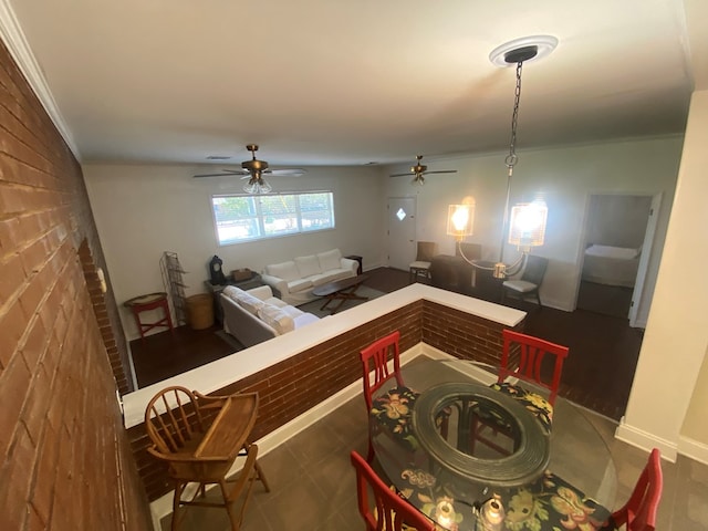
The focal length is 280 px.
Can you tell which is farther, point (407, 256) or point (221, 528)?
point (407, 256)

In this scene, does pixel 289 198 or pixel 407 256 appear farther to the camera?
pixel 407 256

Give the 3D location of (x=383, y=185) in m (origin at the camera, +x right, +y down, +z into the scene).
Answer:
(0.76, -2.08, 7.39)

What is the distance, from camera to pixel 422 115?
2.11 meters

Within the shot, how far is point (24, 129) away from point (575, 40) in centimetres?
199

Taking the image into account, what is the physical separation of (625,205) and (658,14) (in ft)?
23.0

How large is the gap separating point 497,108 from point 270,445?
9.83ft

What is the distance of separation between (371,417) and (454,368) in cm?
135

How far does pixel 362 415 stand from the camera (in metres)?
2.49

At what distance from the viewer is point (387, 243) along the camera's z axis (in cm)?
766

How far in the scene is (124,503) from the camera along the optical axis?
1.06m

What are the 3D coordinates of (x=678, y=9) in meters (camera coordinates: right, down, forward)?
(1.03, -0.81, 0.90)

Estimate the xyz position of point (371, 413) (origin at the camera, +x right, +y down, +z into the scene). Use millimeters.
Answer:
(108, 932, 1796)

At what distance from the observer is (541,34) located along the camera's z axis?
3.43ft

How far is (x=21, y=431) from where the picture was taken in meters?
0.42

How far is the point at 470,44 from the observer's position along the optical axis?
43.8 inches

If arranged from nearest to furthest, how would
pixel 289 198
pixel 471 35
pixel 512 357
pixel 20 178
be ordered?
pixel 20 178 → pixel 471 35 → pixel 512 357 → pixel 289 198

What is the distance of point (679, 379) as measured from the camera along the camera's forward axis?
1942 millimetres

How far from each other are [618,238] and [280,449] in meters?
7.72

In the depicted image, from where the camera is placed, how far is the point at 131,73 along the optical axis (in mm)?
1236

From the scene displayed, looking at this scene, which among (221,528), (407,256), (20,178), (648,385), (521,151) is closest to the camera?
(20,178)

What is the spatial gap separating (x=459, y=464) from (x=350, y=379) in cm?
141

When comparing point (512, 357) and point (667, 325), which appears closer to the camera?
point (667, 325)
